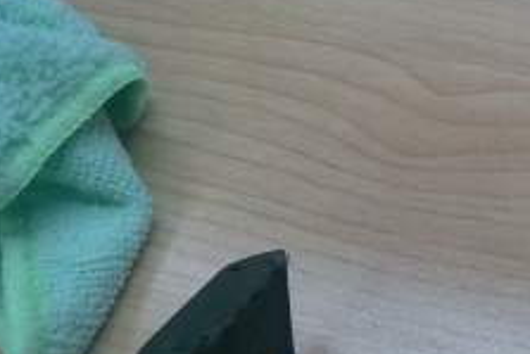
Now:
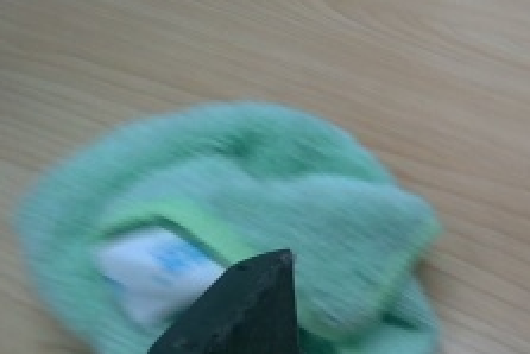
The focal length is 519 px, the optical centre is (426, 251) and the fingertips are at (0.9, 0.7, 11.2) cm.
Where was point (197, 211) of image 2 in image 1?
out of view
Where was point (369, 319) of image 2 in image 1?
[7, 185]
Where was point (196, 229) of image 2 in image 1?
out of view
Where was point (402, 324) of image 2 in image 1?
[92, 198]
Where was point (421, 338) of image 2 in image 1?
[125, 214]
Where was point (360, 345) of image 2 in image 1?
[25, 228]
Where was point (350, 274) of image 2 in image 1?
out of view
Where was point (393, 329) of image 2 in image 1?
[77, 205]
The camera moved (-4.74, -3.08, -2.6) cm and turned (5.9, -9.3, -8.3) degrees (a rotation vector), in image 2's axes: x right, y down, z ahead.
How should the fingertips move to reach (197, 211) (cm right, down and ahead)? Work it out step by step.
In image 1: out of view, so can't triangulate
Depth by eye ≈ 16.7 cm
Right of the camera = (x - centre x) * depth / focal length = (197 - 426) * 16.7 / 519 = -7.4 cm
Down from the camera = (y - centre y) * depth / focal length = (211 - 251) * 16.7 / 519 = -1.3 cm
From the fingertips = (right, down, depth) - fingertips = (-7.4, -1.3, 16.7) - (0.9, 0.7, 11.2) = (-8.3, -2.0, 5.5) cm
Would the fingertips close on that exact spot? no
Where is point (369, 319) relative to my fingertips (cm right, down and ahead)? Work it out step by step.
In image 1: (7, 185)
Lens distortion: small
Corrected for the turn = (7, 185) rotated by (-5.9, 9.3, 8.3) degrees = (143, 196)
Parallax in x = 143 - 369 = -226 px
Pixels from centre = 143 - 426 = -283 px
Depth = (focal length * move right - pixels from centre * move ahead) / parallax = (519 * (-4.74) - (-283) * (-2.6)) / (-226) = (-2460.06 - 735.8) / (-226) = -3195.86 / (-226) = 14.1 cm
Right of the camera = (x - centre x) * depth / focal length = (369 - 426) * 14.1 / 519 = -1.5 cm
Down from the camera = (y - centre y) * depth / focal length = (319 - 251) * 14.1 / 519 = 1.8 cm
From the fingertips = (right, down, depth) - fingertips = (-1.5, 1.8, 14.1) - (0.9, 0.7, 11.2) = (-2.4, 1.1, 2.9) cm
Would the fingertips close on that exact spot? no
